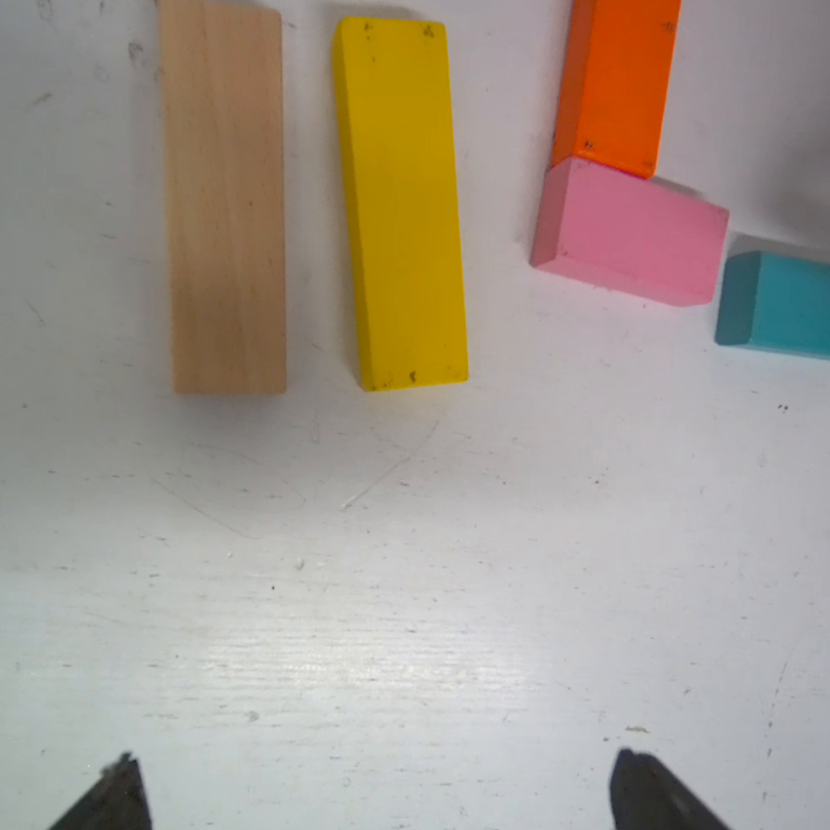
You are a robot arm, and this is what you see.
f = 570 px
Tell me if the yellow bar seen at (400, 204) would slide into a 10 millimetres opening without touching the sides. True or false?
False.

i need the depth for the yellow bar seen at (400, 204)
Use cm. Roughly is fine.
15

